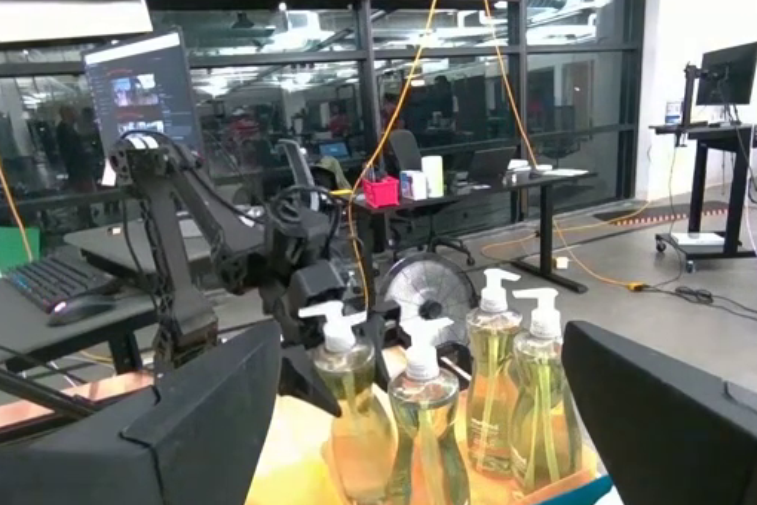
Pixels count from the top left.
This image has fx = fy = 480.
How big is the sideways gap from the hand to the bottle near (492, 318), and which way, in inches?
Centering the tool tip on the bottle near (492, 318) calls for a sideways translation of 4.4 in to the right.
If the end effector travels 26 in straight along where it's pointed, does it stop short of the bottle near (492, 318)? (Y/N)
N
